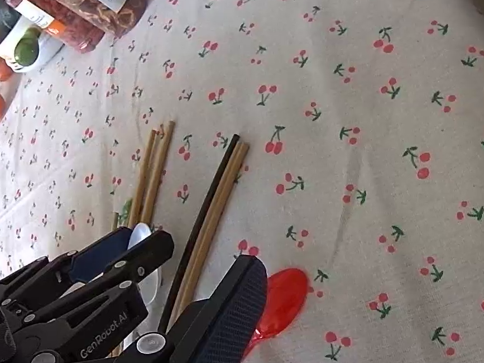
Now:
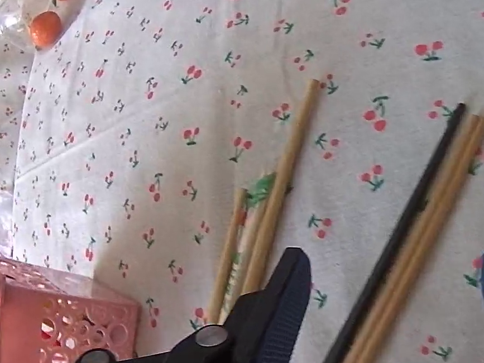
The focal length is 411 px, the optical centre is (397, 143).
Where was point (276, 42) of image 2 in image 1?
[133, 105]
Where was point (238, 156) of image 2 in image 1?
[114, 190]
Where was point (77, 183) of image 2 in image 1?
[26, 227]
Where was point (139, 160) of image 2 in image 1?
[61, 203]
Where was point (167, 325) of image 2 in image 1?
hidden
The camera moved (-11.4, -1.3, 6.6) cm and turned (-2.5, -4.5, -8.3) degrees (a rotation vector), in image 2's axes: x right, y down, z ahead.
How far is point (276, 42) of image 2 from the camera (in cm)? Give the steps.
In image 1: (133, 105)
Lens distortion: too large to triangulate
Depth by eye ≈ 23.6 cm
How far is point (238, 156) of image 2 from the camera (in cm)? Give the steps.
In image 1: (114, 190)
Lens distortion: too large to triangulate
Depth by eye ≈ 21.8 cm
